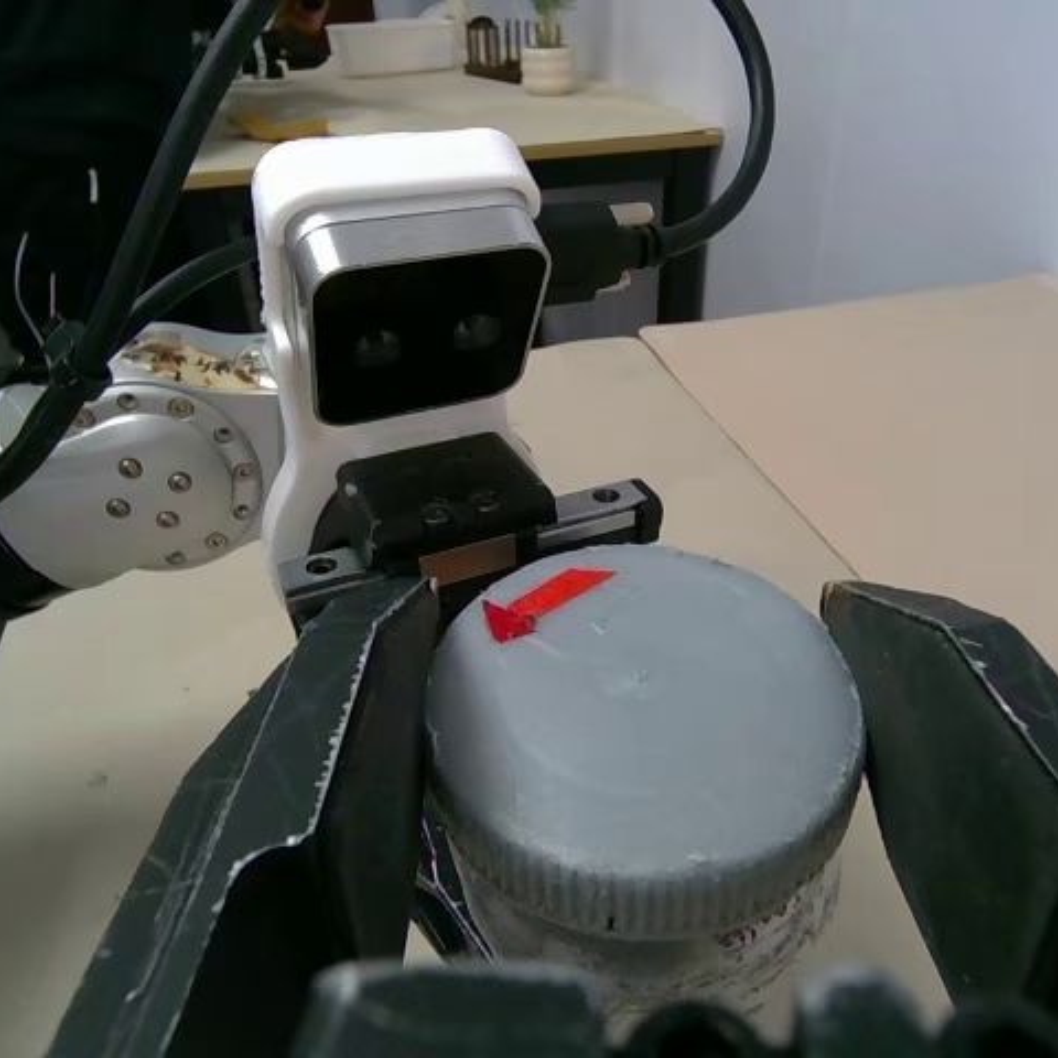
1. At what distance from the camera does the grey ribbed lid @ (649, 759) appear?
Approximately 8.1 centimeters.
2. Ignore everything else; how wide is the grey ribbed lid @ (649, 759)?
Approximately 4.2 centimeters.
